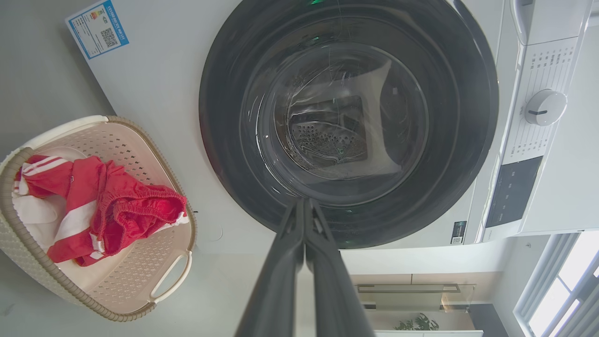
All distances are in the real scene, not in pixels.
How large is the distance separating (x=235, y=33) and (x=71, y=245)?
360 mm

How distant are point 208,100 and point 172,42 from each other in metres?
0.104

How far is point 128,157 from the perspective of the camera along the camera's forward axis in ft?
1.232

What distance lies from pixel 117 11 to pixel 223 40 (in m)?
0.183

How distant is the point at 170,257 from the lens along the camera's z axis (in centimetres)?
40.4

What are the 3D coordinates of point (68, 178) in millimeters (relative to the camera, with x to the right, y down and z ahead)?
(-313, 17, 299)

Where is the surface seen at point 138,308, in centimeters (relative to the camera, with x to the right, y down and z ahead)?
(-23.0, 20.5, 32.0)

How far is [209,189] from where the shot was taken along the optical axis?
48.9 cm

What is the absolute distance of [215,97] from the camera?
1.179 ft

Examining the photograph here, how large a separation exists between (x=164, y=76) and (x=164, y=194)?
0.195 metres

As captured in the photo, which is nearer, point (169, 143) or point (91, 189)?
point (91, 189)

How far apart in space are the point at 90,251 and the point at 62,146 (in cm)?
15.9

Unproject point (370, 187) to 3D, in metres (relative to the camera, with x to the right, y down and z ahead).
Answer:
(0.135, 0.044, 0.443)

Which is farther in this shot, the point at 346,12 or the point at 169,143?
the point at 169,143

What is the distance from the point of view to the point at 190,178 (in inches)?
18.84

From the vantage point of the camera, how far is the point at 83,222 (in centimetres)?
30.0

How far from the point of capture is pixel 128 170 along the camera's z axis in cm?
38.5

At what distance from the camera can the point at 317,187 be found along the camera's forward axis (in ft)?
1.543

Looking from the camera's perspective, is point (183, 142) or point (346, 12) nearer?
point (346, 12)

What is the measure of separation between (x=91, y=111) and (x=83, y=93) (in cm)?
3.4

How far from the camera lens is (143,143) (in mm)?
367
